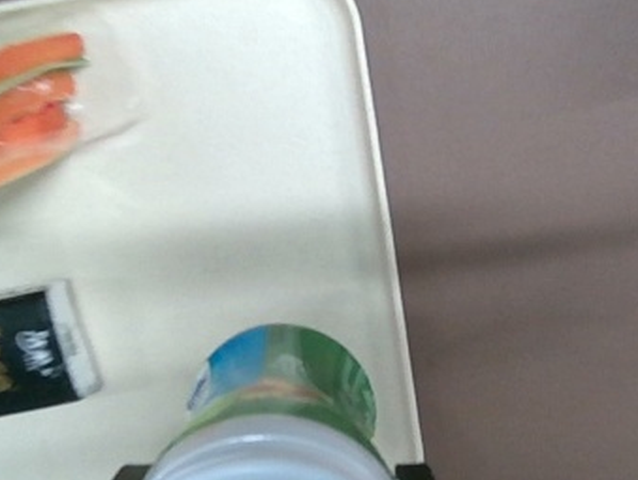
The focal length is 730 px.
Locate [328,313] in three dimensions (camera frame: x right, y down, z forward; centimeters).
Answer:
(0.4, 3.4, 33.7)

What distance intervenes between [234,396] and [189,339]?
0.204 m

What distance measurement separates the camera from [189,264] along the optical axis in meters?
0.337

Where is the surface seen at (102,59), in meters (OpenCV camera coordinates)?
(-0.095, -0.079, 0.319)

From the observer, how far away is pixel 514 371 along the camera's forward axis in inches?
13.43

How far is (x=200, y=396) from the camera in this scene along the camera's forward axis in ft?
0.571

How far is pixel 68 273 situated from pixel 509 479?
9.21 inches

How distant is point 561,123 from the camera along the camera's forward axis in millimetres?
316

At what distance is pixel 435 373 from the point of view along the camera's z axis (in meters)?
0.343

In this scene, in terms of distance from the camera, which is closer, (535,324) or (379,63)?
(379,63)

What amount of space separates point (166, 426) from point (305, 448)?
25.2 centimetres

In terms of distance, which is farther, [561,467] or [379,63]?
[561,467]

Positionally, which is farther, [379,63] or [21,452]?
[21,452]

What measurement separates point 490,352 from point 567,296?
0.144 feet

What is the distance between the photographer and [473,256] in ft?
1.085

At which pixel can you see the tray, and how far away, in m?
[243,194], 0.329 m

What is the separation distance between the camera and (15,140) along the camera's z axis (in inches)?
11.31

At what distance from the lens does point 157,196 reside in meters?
0.331
